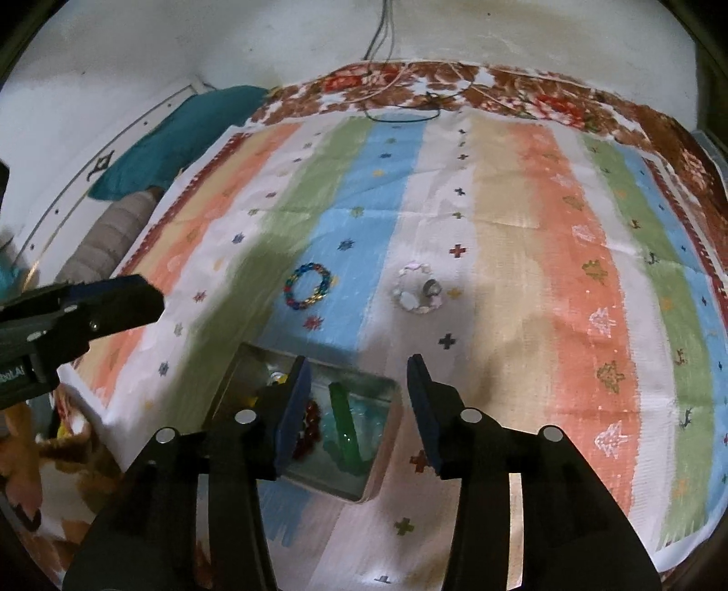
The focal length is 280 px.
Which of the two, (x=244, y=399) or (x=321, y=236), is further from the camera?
(x=321, y=236)

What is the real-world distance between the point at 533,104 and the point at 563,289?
2.005 ft

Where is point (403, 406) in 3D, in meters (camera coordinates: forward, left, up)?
(0.230, -0.035, -0.095)

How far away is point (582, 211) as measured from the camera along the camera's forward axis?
31.5 centimetres

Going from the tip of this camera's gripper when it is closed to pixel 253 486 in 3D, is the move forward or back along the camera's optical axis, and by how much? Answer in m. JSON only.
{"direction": "back", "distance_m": 0.075}

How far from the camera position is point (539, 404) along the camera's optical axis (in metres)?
0.202

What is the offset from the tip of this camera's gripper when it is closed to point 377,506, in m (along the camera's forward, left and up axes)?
(0.049, -0.011, -0.131)

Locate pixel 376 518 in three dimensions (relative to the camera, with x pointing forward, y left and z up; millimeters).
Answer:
(172, -10, -176)

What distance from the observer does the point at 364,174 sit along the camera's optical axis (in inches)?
17.46

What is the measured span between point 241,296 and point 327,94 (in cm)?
75.4

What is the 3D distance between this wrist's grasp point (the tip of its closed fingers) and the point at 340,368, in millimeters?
76

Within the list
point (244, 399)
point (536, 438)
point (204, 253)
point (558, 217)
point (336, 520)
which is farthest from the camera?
point (204, 253)

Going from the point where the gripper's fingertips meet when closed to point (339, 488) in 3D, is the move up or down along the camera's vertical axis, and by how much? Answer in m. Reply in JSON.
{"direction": "down", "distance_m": 0.125}

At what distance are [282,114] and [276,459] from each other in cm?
93.4

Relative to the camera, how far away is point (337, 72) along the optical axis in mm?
748

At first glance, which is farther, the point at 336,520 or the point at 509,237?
the point at 509,237

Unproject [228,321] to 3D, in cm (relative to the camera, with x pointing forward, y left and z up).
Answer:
(31.6, 16.5, -3.0)

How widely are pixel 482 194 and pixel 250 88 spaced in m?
0.955

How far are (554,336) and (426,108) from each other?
62.8cm

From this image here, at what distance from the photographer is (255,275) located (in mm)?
356

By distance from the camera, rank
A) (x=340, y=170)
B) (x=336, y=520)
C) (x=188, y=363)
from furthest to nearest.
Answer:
(x=340, y=170) → (x=188, y=363) → (x=336, y=520)

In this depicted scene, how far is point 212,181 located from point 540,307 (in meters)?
0.709

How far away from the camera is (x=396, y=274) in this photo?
31.4 cm

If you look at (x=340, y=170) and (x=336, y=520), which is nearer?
(x=336, y=520)

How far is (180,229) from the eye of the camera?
479 millimetres

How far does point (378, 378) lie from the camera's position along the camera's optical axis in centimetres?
18.7

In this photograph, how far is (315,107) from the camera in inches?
27.27
